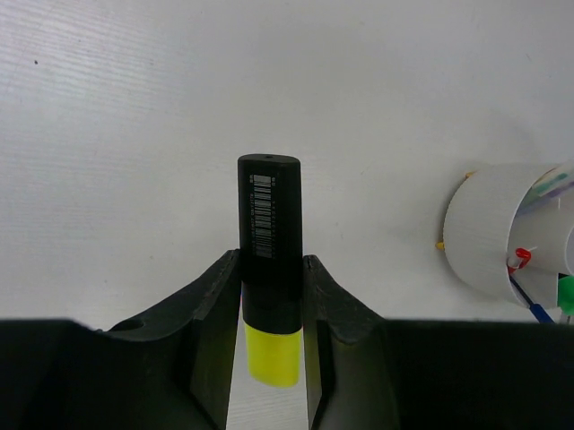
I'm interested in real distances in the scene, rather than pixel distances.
Could you work out the distance between the spot at x=502, y=266 and the spot at x=165, y=253? Tell me briefly.
Roughly 30.3 cm.
Could you work out the distance between the spot at x=344, y=186 and the spot at x=121, y=290? Tell me briefly.
Roughly 22.5 cm.
Could you work out the distance between the spot at x=137, y=65 and the spot at x=141, y=185? Tell me briefly.
Roughly 9.2 cm.
Range to the spot at x=344, y=186? Tell me briefly.
Somewhere near 35.0 cm.
In terms of distance to the camera, which is greater: the spot at x=217, y=374 or the spot at x=165, y=253? Answer in a sentence.
The spot at x=165, y=253 is deeper.
Need the farther of the spot at x=502, y=266 and the spot at x=137, y=65 from the camera. Answer in a sentence.
That would be the spot at x=502, y=266.
i need the depth for the spot at x=141, y=185
Answer in a sentence.
Its depth is about 28.2 cm.
Please report the distance between the lens and the spot at x=121, y=290. Tell me briefly.
Looks like 28.9 cm.
